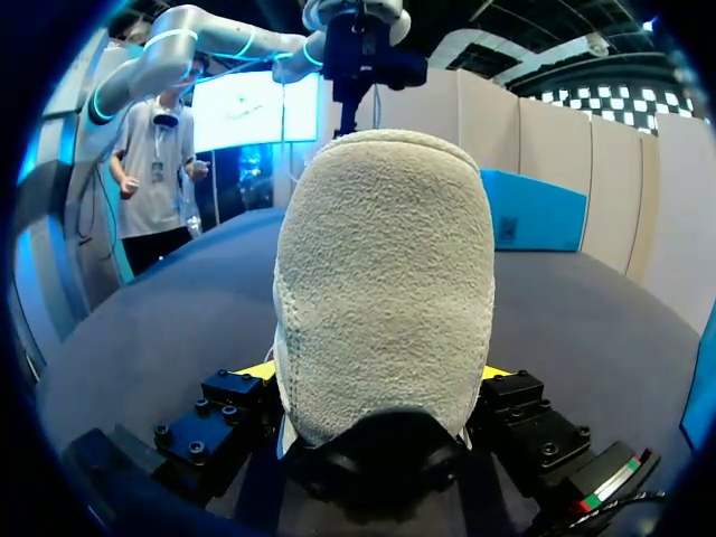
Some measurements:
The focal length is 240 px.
What's the depth of the surface at 448,382 in this frame? Reply in plain English.

Depth: 6.1 cm.

how far is it the surface at 329,220 to the surface at 314,239
Reply in plain English.

Just about 0.7 cm.

Calculate the distance from the surface at 448,382 to the surface at 254,282. Reply in plain English.

I'd say 25.7 cm.

